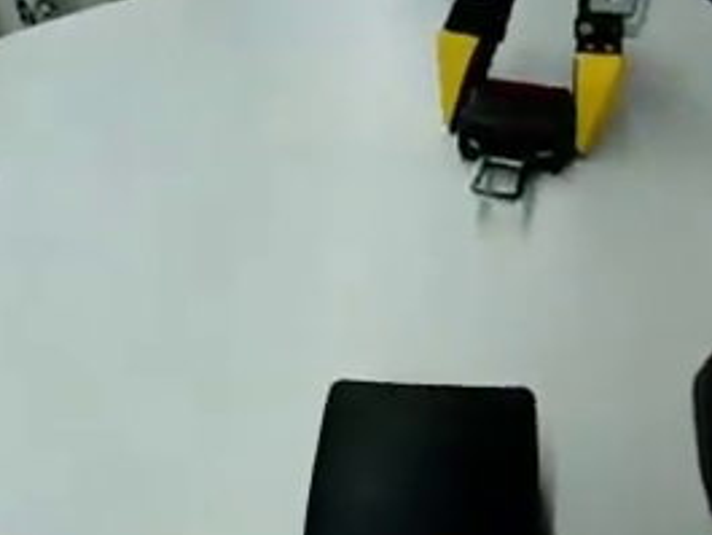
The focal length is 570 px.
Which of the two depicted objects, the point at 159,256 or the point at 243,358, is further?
the point at 159,256

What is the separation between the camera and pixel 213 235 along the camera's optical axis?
228 mm

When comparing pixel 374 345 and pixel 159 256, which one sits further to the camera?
pixel 159 256

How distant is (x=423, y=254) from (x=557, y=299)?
0.167 feet

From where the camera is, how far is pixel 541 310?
6.98 inches

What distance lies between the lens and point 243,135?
28.8 cm

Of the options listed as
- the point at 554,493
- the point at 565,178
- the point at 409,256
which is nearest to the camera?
the point at 554,493

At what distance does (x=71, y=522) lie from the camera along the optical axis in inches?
5.50

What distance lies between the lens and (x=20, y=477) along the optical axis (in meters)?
0.152

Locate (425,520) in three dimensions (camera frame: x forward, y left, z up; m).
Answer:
(0.103, -0.013, -0.049)

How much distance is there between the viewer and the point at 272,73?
34.6cm

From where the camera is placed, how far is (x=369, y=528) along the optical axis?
0.103m

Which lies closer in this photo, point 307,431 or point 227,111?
point 307,431

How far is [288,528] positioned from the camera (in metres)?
0.134

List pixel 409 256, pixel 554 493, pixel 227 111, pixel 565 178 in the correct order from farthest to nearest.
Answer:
pixel 227 111, pixel 565 178, pixel 409 256, pixel 554 493

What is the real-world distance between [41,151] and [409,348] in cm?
28.7

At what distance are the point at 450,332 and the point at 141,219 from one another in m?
0.151

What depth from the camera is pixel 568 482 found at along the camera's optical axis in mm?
133

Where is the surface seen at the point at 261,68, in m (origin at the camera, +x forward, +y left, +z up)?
(0.358, 0.063, 0.132)

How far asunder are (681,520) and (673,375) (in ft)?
0.158

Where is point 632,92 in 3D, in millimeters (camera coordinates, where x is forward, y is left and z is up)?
(288, -156, 104)

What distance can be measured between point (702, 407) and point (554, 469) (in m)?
0.045

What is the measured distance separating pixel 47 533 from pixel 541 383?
0.155 m
